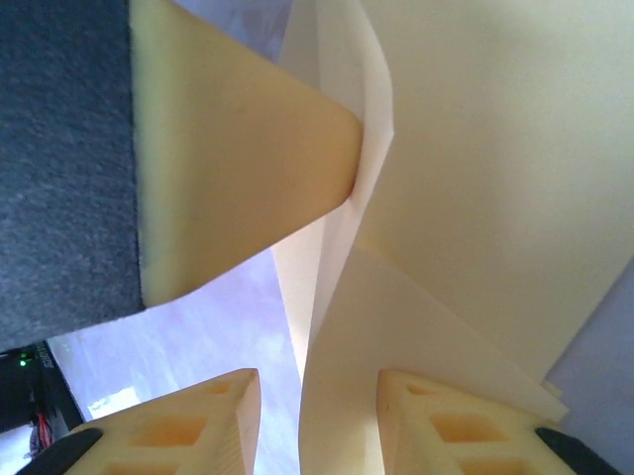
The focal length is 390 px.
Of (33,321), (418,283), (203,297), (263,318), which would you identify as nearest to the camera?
(33,321)

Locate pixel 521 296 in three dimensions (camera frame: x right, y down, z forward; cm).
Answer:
(3.9, 1.0, 7.4)

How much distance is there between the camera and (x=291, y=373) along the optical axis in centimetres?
12.2

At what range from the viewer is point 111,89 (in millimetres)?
38

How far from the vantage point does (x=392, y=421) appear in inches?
3.05

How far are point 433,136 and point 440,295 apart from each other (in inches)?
1.36

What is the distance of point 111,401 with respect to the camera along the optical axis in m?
0.239

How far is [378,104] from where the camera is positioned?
9.0 cm

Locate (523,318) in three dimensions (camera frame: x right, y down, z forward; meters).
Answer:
(0.040, 0.015, 0.074)

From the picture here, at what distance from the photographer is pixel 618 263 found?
0.063m

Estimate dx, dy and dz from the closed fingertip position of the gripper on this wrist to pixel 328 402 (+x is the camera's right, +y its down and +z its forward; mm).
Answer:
(3, 10, 15)

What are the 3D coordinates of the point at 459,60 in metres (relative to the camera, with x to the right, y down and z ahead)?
(0.029, -0.036, 0.078)

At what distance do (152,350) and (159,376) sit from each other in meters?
0.013

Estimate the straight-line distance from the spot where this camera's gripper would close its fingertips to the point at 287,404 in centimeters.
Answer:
3.7

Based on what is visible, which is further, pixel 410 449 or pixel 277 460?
pixel 277 460

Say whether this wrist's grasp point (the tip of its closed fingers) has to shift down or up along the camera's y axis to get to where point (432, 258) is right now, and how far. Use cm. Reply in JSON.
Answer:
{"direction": "up", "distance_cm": 3.2}

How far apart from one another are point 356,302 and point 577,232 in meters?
0.052

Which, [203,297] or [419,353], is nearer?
[419,353]

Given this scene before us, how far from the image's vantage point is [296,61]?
0.108m

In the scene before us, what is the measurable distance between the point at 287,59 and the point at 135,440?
0.324 feet

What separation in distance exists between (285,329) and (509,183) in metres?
0.077

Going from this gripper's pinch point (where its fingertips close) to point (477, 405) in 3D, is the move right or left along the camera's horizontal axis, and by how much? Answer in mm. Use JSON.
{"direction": "right", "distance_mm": 29}

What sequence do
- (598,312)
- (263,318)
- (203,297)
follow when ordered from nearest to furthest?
(598,312) < (263,318) < (203,297)

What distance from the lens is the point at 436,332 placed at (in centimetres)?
8.7

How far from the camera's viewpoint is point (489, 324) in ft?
0.258

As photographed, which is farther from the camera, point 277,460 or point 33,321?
point 277,460

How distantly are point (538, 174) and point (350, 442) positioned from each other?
0.080m
